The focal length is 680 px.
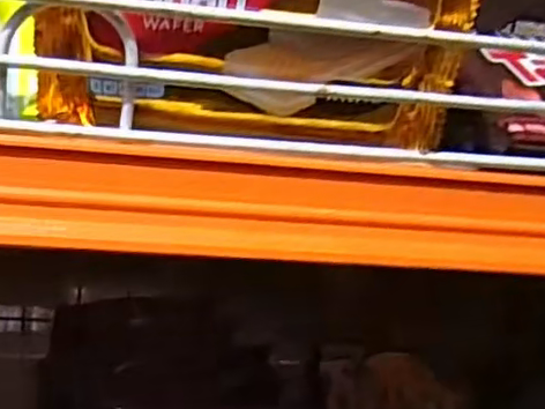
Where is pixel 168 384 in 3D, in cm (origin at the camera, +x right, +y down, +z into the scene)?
(-6.9, 11.7, 43.6)

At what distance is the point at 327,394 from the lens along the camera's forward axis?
0.46 meters

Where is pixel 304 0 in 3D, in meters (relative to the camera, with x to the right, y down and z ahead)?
(0.009, -0.064, 0.217)

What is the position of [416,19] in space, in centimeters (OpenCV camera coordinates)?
(4.5, -6.0, 22.8)

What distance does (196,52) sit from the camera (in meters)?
0.22

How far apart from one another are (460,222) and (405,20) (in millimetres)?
82

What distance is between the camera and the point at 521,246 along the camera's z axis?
0.887ft

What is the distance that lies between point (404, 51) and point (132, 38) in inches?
3.55

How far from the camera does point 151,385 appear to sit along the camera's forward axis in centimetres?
43.4

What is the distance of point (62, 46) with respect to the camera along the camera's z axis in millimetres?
215

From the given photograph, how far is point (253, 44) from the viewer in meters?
0.22

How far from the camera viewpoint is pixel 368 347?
0.62 meters

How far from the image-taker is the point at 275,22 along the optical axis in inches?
8.52

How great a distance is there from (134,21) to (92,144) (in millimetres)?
41

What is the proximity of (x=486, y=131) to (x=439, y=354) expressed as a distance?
15.78 inches

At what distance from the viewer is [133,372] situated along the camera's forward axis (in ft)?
1.43

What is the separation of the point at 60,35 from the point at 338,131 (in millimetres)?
102
